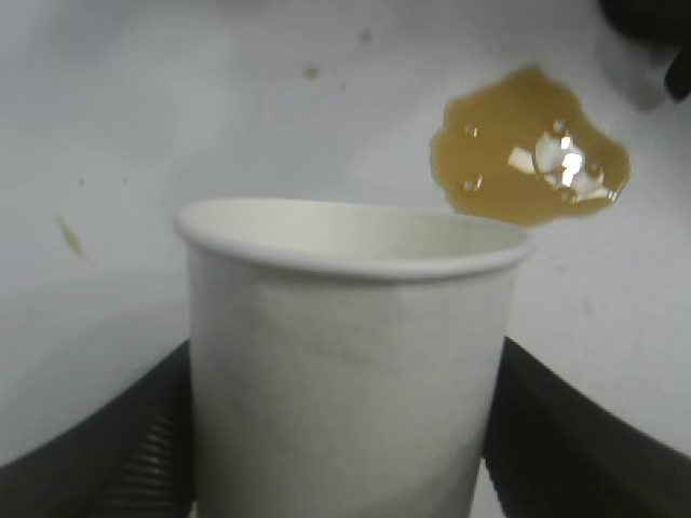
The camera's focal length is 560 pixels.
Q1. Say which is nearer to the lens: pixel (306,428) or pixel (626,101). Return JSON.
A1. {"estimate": "pixel (306,428)"}

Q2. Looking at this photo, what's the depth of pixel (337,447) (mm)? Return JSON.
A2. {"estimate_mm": 82}

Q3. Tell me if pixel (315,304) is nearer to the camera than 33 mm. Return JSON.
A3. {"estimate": false}

